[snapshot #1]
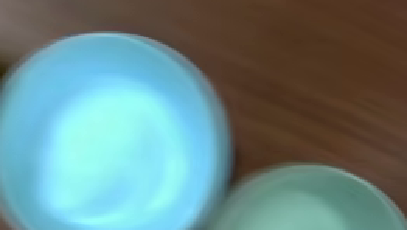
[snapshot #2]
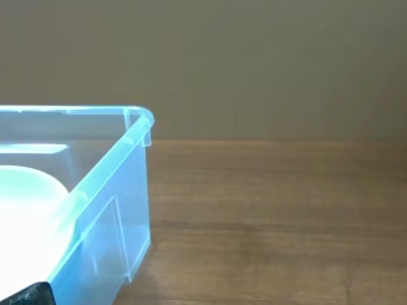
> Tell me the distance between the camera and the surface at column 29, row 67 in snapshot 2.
0.649 metres
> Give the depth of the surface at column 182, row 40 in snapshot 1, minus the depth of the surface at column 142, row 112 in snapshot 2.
-0.057 metres
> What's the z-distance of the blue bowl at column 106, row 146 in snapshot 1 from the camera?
0.300 metres
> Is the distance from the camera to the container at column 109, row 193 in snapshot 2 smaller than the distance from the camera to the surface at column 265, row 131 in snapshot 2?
Yes
